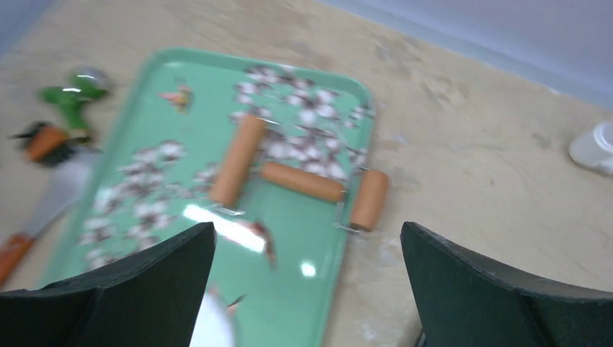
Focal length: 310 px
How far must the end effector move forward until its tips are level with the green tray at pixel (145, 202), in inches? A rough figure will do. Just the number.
6
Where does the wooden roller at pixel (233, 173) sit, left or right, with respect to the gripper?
left
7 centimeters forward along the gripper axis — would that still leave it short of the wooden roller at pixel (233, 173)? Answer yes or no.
Yes.
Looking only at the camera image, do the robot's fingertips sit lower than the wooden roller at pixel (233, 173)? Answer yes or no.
Yes.
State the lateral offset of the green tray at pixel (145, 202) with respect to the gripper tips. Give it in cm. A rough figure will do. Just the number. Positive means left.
+19
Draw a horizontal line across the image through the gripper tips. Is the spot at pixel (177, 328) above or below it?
Below.
